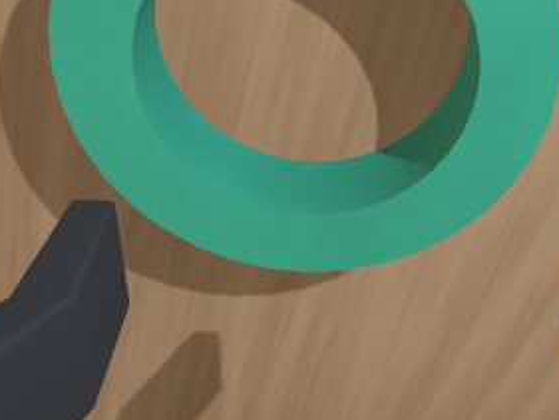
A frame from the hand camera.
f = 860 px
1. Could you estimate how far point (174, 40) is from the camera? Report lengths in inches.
Roughly 8.4 in
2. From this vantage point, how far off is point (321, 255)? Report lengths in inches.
Roughly 8.6 in
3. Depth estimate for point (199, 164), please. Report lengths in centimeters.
Roughly 21.0 cm
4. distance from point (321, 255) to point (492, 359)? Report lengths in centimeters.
Roughly 8.2 cm
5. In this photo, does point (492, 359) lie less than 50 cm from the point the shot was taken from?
Yes
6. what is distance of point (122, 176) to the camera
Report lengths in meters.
Roughly 0.208 m
